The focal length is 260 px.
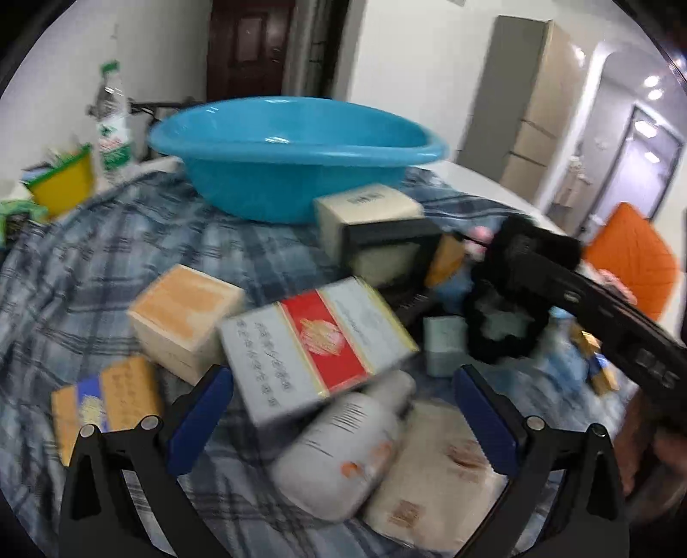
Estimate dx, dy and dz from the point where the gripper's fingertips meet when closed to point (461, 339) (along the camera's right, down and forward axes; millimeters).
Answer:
(70, -5, 13)

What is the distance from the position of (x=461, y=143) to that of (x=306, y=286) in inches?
80.06

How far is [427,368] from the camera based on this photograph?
160 mm

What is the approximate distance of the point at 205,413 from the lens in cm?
7.6

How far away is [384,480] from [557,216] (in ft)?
9.708

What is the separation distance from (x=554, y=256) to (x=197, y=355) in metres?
0.199

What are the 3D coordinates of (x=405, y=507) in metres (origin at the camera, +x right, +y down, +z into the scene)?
(0.028, 0.097, 0.085)

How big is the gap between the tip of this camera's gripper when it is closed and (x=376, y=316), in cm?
2.8

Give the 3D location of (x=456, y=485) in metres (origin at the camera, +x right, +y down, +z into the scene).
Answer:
(0.050, 0.087, 0.085)

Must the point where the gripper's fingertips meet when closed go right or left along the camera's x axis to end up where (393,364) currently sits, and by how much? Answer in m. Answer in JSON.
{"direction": "right", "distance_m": 0.025}

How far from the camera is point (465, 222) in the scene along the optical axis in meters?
0.295

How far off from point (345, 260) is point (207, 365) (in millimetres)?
101

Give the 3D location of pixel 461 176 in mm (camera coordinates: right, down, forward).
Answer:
(256, -245, 491)

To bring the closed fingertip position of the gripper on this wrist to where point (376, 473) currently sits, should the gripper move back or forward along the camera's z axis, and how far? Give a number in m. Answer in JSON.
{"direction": "back", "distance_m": 0.038}

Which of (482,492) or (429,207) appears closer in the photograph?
(482,492)

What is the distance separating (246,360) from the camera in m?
0.114

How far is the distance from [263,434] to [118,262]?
0.204 meters

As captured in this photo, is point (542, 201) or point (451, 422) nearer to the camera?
point (451, 422)

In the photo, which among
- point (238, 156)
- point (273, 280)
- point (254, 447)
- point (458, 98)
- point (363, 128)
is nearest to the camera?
point (254, 447)

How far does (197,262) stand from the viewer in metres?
0.200

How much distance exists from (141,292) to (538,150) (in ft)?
6.687

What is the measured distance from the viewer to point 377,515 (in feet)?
0.288

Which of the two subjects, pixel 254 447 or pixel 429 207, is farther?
pixel 429 207

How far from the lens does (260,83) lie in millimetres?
2808

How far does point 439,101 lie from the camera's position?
1.344 meters

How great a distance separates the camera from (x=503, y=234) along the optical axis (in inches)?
5.38

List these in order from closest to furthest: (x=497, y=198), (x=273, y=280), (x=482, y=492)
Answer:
(x=482, y=492)
(x=273, y=280)
(x=497, y=198)
